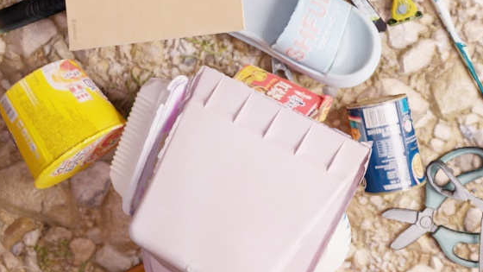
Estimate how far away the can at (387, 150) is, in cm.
95.0
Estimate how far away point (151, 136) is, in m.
0.920
